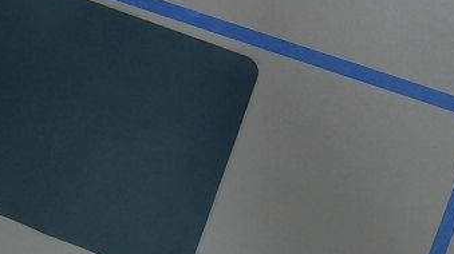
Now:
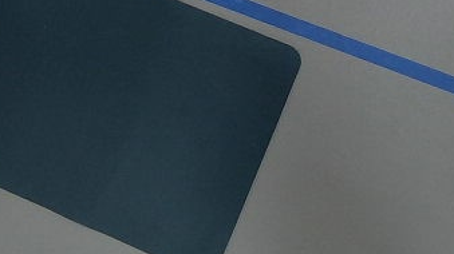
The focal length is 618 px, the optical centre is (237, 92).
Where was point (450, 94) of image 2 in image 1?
[402, 96]
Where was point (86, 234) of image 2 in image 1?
[60, 247]
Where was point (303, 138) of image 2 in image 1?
[264, 145]
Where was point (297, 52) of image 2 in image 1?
[255, 63]
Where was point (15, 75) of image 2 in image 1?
out of view
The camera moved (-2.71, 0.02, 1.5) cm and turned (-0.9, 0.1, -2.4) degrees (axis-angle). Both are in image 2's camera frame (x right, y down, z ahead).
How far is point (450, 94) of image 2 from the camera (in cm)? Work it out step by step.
In image 1: (402, 96)
Lens distortion: small
Corrected for the turn = (402, 96) rotated by (0.9, -0.1, 2.4) degrees = (401, 93)
Disparity in x = 401 - 450 = -49 px
Pixels from centre = 401 - 237 = 164 px
Depth = (focal length * move right - pixels from centre * move ahead) / disparity = (618 * (-2.71) - 164 * 1.5) / (-49) = (-1674.78 - 246) / (-49) = -1920.78 / (-49) = 39.2 cm
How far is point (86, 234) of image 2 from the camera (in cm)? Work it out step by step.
In image 1: (60, 247)
Lens distortion: small
Corrected for the turn = (60, 247) rotated by (0.9, -0.1, 2.4) degrees = (53, 229)
Disparity in x = 53 - 86 = -33 px
Pixels from centre = 53 - 237 = -184 px
Depth = (focal length * move right - pixels from centre * move ahead) / disparity = (618 * (-2.71) - (-184) * 1.5) / (-33) = (-1674.78 - (-276)) / (-33) = -1398.78 / (-33) = 42.4 cm
